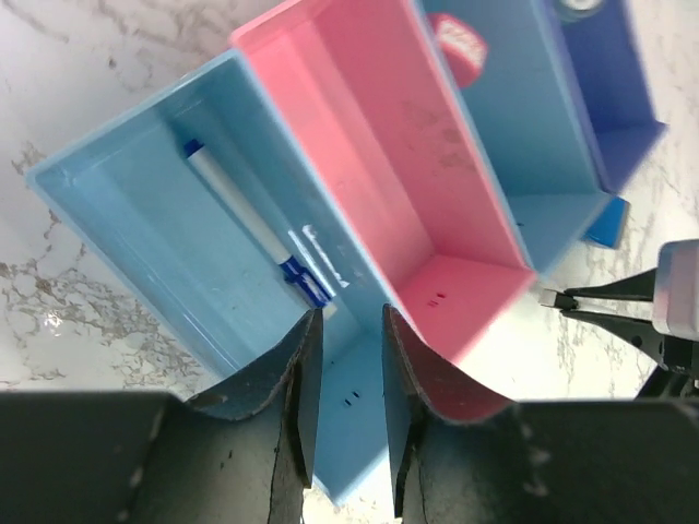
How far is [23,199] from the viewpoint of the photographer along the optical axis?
17.4 cm

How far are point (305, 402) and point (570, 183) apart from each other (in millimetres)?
230

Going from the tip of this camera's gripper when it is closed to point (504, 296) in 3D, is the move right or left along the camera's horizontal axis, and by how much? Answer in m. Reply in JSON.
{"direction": "right", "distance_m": 0.078}

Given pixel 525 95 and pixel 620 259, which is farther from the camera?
pixel 620 259

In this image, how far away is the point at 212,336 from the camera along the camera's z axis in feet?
0.709

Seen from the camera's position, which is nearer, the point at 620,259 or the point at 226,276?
the point at 226,276

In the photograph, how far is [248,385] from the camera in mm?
82

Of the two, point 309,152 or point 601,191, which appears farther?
point 601,191

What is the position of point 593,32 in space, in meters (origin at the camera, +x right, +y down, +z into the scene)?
(0.148, -0.144, 0.263)

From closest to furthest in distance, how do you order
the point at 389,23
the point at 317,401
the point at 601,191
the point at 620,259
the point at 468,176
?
1. the point at 317,401
2. the point at 389,23
3. the point at 468,176
4. the point at 601,191
5. the point at 620,259

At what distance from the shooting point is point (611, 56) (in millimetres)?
265

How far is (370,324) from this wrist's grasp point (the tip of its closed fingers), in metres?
0.089

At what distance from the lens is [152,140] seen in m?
0.191

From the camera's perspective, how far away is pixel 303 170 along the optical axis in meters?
0.157

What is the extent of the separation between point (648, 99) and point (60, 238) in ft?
1.104

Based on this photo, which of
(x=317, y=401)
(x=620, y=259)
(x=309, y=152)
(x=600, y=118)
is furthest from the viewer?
(x=620, y=259)

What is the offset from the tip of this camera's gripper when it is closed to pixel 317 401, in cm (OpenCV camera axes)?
(-0.9, 2.1, -2.5)

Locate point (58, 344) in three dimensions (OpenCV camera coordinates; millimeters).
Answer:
(-131, 36, 186)

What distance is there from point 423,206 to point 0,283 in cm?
20.9

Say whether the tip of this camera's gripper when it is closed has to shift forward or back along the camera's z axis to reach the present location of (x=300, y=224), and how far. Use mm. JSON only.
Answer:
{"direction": "forward", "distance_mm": 59}

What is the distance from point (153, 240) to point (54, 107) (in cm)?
6.6

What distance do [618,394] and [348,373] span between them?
1.176 ft

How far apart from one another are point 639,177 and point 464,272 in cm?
27.2

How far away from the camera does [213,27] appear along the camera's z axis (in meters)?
0.201

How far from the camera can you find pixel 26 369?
0.182m

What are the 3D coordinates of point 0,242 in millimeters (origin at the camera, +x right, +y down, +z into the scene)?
(-144, -8, 172)

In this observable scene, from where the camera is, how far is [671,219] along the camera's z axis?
17.60 inches
